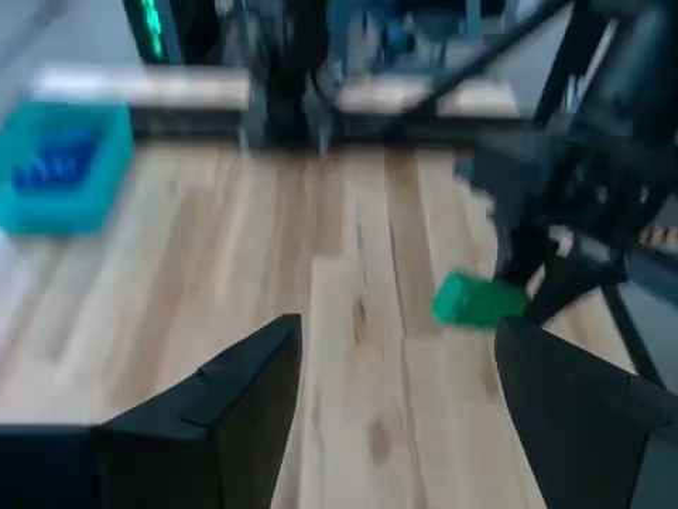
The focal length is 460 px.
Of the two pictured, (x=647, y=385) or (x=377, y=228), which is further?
(x=377, y=228)

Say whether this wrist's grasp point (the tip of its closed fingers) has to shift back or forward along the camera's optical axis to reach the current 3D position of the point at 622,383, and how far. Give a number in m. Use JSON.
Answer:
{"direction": "back", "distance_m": 0.039}

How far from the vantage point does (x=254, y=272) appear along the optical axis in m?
0.497

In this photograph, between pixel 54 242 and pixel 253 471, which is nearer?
pixel 253 471

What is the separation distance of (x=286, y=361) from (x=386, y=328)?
369 millimetres

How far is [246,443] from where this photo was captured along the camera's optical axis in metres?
0.070

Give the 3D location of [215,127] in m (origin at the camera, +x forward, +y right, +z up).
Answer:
(0.644, -0.170, 0.175)

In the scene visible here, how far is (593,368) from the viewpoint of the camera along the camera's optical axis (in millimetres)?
75

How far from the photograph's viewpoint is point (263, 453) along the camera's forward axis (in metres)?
0.079

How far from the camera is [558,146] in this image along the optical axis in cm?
23.9

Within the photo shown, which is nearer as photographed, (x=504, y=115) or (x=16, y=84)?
(x=504, y=115)

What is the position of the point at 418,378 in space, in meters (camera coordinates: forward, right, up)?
(0.416, 0.074, -0.114)

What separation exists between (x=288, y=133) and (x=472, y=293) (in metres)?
0.412

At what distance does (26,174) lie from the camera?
53.2 centimetres

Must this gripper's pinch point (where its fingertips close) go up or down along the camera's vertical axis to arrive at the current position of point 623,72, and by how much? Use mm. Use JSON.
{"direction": "up", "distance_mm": 119}

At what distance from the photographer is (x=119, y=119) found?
57.8cm

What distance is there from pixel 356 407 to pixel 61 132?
0.517m

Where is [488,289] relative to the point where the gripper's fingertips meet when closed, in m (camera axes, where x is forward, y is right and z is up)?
(0.189, 0.083, -0.003)

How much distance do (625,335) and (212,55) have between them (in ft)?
7.147

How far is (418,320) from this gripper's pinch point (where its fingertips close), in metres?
0.357

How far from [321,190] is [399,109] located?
0.162m

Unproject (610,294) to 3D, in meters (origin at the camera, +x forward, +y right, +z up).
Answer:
(0.476, 0.294, -0.044)

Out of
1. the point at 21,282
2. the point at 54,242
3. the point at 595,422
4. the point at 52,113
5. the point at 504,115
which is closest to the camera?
the point at 595,422

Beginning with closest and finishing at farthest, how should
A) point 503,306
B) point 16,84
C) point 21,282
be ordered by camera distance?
1. point 503,306
2. point 21,282
3. point 16,84

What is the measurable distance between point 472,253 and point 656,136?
28.7 cm

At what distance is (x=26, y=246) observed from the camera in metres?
0.517

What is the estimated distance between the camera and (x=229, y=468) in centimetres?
6.4
